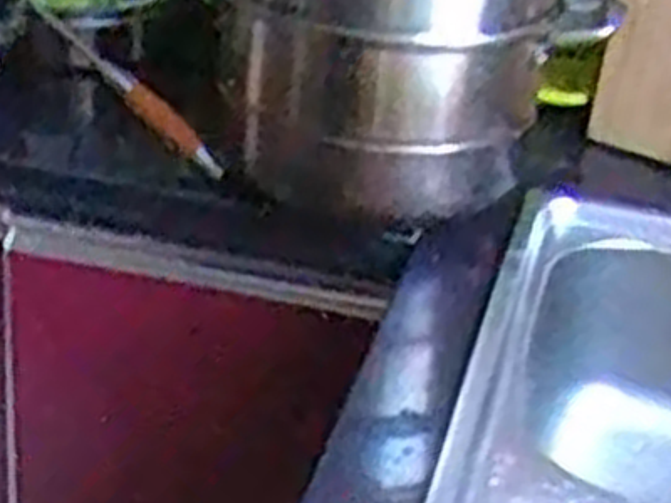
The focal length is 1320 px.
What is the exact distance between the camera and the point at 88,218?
1.13m

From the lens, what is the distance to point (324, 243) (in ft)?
3.45

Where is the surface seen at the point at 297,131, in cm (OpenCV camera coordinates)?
(-2.9, -9.2, 101.1)

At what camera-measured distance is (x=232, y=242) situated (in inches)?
43.05

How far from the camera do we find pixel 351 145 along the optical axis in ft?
3.22

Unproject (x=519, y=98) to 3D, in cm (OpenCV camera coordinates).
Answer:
(14.1, -11.9, 103.8)

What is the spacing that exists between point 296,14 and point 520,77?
0.632ft

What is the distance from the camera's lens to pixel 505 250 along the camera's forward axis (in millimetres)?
1042

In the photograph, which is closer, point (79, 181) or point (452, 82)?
point (452, 82)

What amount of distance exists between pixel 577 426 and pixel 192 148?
1.285ft

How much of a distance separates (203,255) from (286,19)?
9.79 inches

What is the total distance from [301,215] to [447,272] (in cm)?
12.3

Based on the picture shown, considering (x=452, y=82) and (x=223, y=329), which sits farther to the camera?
(x=223, y=329)

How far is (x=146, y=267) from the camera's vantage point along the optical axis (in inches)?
43.87

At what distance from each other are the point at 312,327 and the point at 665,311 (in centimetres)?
28.8

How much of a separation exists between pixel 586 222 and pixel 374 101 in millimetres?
240

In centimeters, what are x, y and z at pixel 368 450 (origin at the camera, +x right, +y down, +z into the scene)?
(2.5, 15.7, 106.7)

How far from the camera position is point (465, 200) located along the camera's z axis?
1.07 metres

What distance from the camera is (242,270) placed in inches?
42.91

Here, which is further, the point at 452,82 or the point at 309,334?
the point at 309,334

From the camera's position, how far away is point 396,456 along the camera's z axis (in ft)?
3.49
